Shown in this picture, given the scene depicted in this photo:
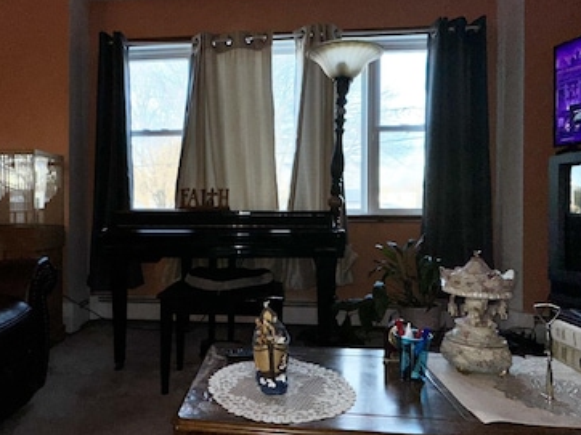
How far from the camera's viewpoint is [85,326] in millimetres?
2920

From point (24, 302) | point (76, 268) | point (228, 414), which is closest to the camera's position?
point (228, 414)

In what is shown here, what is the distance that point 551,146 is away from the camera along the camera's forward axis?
9.24 ft

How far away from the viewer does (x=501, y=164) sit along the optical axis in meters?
3.13

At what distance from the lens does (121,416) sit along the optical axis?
1.64 meters

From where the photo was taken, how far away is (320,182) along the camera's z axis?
3033 mm

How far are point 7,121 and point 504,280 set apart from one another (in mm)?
3022

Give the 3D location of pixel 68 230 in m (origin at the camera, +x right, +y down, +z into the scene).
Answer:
(-1.50, 0.09, 2.81)

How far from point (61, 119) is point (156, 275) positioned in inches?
49.4

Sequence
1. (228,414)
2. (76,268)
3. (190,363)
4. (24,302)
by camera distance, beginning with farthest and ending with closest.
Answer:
1. (76,268)
2. (190,363)
3. (24,302)
4. (228,414)

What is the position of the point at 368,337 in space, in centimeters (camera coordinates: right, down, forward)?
(43, 70, 269)

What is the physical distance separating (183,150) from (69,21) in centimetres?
111

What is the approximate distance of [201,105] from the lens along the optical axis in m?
3.03

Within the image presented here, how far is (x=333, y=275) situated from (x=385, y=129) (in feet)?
4.87

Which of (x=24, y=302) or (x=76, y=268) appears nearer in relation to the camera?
(x=24, y=302)

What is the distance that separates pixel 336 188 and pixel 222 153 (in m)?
0.93

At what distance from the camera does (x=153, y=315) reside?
313cm

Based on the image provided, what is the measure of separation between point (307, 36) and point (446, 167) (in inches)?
49.2

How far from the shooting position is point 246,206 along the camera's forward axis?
3.08 metres

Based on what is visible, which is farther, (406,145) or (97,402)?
(406,145)

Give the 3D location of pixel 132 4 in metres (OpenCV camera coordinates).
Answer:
(-1.16, -1.54, 3.09)

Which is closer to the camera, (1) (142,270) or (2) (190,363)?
(2) (190,363)

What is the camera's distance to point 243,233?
2.13 m
